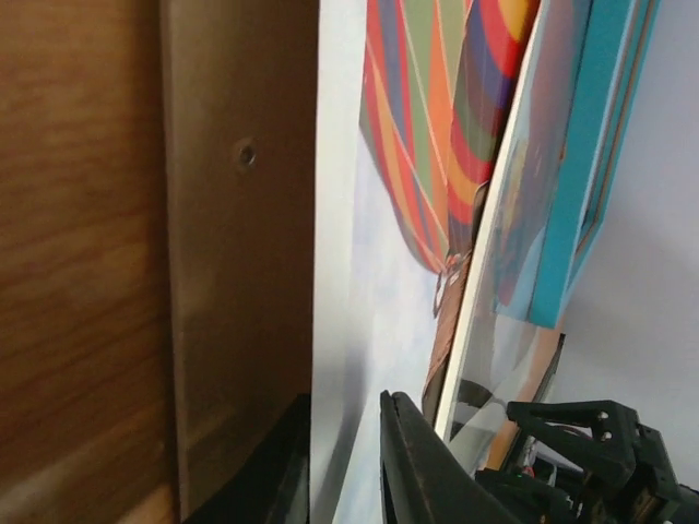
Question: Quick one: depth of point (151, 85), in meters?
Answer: 0.059m.

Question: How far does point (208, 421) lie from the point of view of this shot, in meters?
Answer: 0.080m.

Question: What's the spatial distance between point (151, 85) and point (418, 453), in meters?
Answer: 0.067m.

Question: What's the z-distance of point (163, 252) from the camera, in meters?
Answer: 0.068m.

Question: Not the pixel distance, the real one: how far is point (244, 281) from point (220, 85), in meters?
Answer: 0.033m.

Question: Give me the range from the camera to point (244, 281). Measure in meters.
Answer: 0.078m.

